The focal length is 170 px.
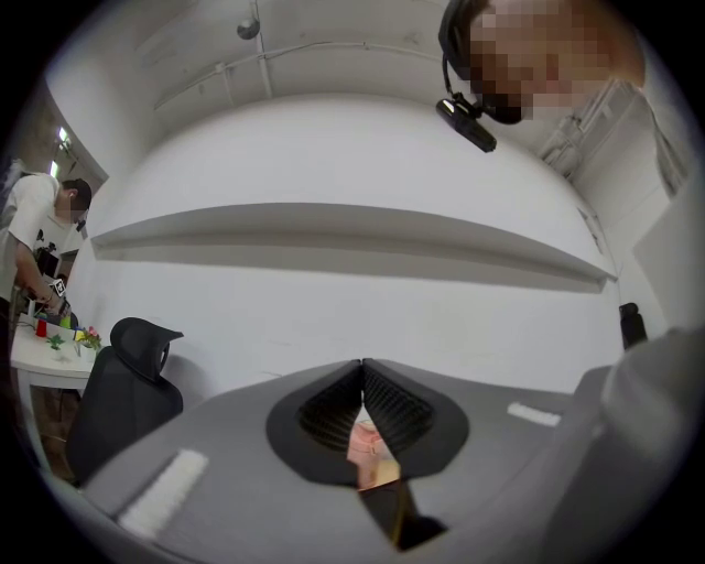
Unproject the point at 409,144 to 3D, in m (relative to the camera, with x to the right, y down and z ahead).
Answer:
(0.241, -0.599, 0.593)

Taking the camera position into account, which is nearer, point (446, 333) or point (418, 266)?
point (446, 333)

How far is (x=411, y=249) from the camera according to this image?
1.933ft

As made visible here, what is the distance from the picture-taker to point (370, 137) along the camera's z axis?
0.602m

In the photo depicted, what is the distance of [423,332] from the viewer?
49.5 cm

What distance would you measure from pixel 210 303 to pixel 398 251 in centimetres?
70.7

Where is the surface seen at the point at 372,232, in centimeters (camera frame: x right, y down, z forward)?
(6.5, -16.7, 57.0)

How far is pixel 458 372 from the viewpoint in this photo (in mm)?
454

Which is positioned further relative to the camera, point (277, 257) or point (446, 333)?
point (277, 257)

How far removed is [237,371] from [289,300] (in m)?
0.291

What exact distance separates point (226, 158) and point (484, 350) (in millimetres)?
1326

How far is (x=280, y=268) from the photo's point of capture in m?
0.543

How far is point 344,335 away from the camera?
48.3 centimetres

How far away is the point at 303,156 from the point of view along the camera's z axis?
1.734 ft

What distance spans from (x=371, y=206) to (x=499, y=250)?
60.0 cm

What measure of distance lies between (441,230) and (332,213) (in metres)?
0.366

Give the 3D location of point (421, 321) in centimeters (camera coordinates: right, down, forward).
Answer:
(21.6, 13.2, 50.6)

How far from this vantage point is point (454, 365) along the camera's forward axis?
1.517 feet

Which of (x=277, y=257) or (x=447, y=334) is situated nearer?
(x=447, y=334)

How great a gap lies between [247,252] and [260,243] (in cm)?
6.0

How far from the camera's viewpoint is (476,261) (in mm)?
589
